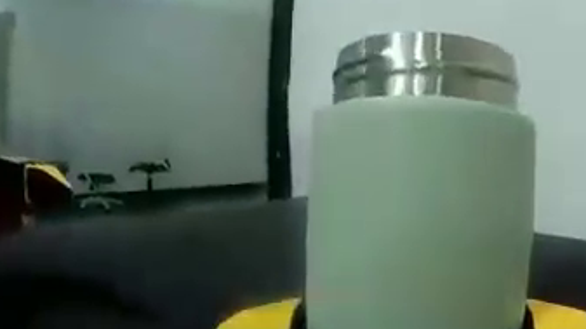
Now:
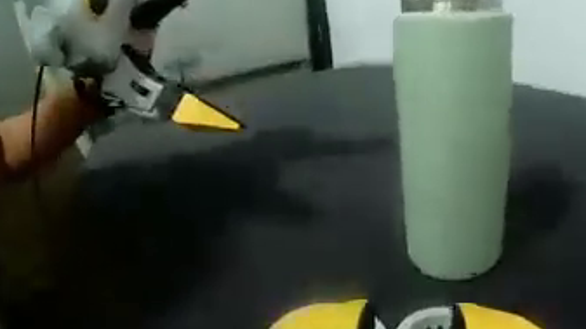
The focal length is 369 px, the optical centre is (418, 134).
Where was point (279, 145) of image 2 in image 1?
[190, 287]
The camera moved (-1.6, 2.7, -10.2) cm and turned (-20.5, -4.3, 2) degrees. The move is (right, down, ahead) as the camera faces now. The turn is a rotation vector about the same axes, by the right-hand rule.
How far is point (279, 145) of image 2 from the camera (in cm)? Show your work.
In image 1: (190, 287)
Lens distortion: too large to triangulate
Estimated depth ≈ 41.4 cm
